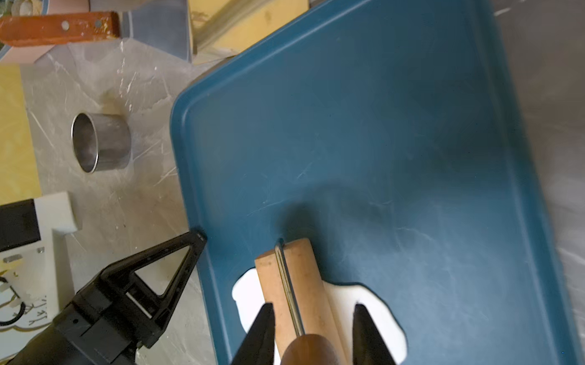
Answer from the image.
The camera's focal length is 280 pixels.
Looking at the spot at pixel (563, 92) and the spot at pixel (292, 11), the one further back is the spot at pixel (292, 11).
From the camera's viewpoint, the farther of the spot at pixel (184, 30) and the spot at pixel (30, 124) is the spot at pixel (30, 124).
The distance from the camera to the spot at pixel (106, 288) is 0.22 m.
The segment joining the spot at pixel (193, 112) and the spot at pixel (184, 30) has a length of 0.07 m.
